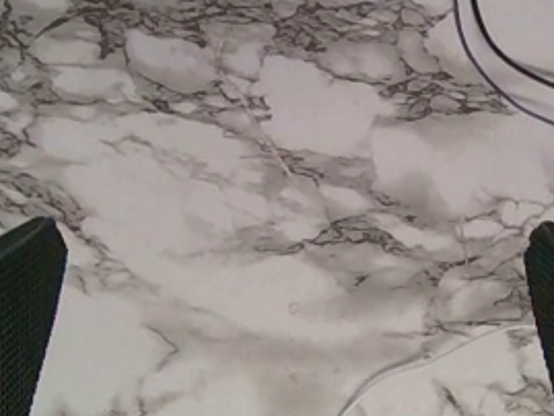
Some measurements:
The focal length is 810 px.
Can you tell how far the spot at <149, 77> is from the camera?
13.1 inches
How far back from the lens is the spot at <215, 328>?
12.9 inches
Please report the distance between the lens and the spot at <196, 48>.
13.4 inches
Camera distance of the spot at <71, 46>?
12.8 inches
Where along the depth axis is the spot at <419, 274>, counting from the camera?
14.0 inches
